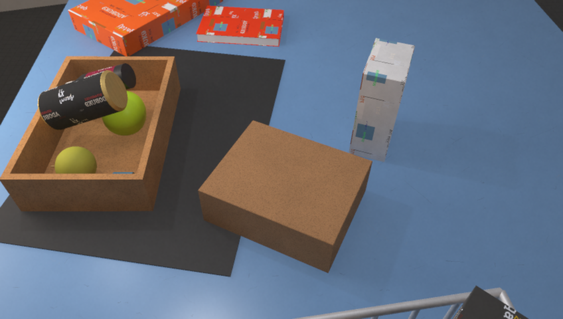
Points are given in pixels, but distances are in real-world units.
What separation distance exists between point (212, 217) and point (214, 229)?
20 mm

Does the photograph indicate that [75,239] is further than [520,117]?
No

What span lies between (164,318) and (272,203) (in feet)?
0.664

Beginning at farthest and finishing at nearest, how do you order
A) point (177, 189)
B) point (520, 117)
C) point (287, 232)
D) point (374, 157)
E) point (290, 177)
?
point (520, 117)
point (374, 157)
point (177, 189)
point (290, 177)
point (287, 232)

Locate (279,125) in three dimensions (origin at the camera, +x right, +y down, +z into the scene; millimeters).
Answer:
(-3, -63, 823)

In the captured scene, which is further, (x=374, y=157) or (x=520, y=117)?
(x=520, y=117)

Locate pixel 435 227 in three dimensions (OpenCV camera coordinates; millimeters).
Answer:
(233, 103, 674)

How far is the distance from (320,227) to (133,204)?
0.945 ft

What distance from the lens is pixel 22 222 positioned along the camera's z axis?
0.668 m

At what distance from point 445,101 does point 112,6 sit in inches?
29.53

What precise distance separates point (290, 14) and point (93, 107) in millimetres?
586

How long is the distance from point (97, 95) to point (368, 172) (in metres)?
0.420

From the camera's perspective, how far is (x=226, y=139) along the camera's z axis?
2.599 feet

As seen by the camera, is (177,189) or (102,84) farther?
(177,189)

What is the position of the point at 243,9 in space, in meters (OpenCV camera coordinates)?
(-0.091, -0.358, 1.068)

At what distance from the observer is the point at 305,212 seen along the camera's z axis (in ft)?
1.959

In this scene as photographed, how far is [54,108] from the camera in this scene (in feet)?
2.257

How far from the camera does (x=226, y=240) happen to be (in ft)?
2.134

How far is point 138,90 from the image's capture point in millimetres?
878

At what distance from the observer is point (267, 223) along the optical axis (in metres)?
0.599

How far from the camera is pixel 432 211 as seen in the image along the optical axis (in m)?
0.695

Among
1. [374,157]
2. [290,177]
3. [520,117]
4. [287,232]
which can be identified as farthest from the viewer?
[520,117]

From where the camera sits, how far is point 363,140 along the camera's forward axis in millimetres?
744
